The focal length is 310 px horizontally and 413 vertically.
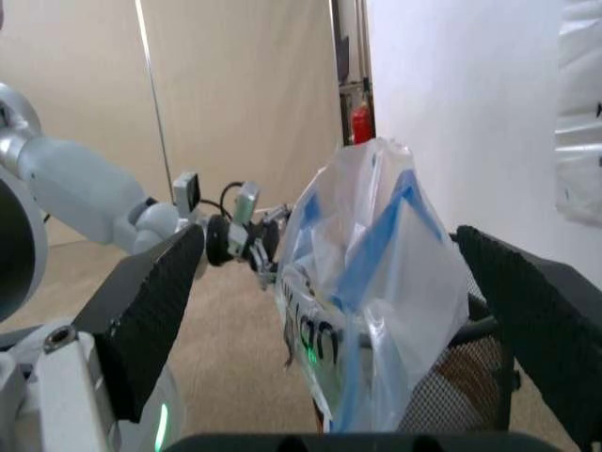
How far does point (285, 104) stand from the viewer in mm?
2213

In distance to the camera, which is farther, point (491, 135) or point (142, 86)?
point (142, 86)

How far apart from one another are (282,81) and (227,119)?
44.6cm

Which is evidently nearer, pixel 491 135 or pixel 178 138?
pixel 491 135

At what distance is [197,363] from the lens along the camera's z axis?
808mm

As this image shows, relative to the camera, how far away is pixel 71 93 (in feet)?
6.820

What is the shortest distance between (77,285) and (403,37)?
5.709 ft

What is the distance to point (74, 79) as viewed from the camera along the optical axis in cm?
205.9

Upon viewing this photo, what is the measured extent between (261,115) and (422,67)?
1.576 metres

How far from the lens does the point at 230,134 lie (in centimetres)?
222.0

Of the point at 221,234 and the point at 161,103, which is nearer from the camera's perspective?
the point at 221,234

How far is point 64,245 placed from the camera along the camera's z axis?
2417mm

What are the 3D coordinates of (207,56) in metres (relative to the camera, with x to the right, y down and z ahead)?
(-0.624, -0.883, 2.100)

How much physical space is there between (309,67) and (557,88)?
1.872m

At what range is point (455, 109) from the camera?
686mm

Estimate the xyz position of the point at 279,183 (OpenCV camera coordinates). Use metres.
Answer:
(-0.136, -0.253, 2.314)

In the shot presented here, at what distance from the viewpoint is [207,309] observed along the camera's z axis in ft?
3.512
